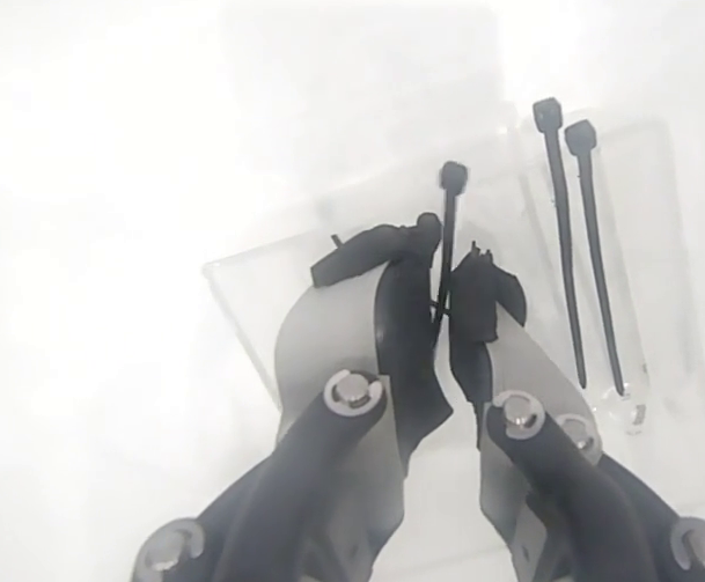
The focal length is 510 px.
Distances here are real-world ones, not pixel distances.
The spot at (347, 537) from the spot at (477, 360), distance?
4.3 cm

Can you tell how far the spot at (240, 396) is from the camera?
17.5 cm

Pick the farther one: the spot at (691, 310) or the spot at (233, 517).
The spot at (691, 310)

How far from the camera would you say the spot at (347, 537) is?
8.4 cm

Assess if the spot at (477, 250) is at a larger distance from the camera than the spot at (384, 390).
Yes

how far away is the spot at (477, 360) from the camera in this shot
10.6 cm

